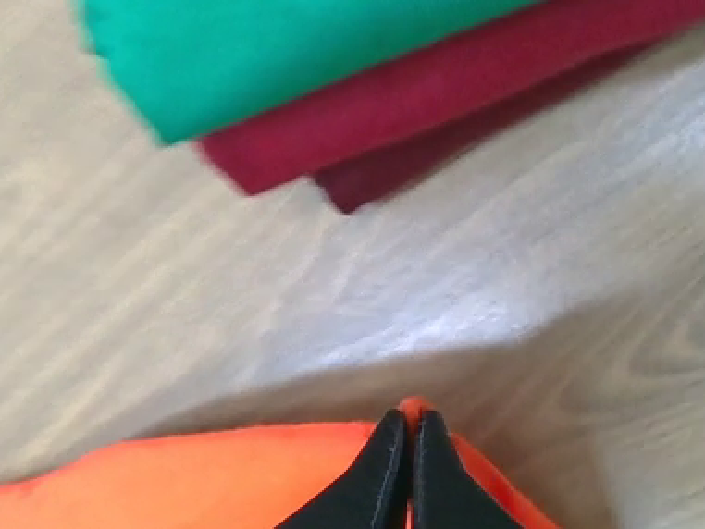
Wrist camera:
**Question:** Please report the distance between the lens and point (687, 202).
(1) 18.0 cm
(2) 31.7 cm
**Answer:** (1) 18.0 cm

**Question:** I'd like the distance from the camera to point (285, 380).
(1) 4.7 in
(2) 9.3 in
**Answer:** (2) 9.3 in

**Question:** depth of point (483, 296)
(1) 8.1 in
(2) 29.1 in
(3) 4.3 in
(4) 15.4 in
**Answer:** (1) 8.1 in

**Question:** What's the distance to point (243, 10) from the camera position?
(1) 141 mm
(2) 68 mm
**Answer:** (1) 141 mm

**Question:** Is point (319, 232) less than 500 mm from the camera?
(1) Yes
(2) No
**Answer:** (1) Yes

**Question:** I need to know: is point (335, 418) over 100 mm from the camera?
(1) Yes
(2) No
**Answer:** (1) Yes

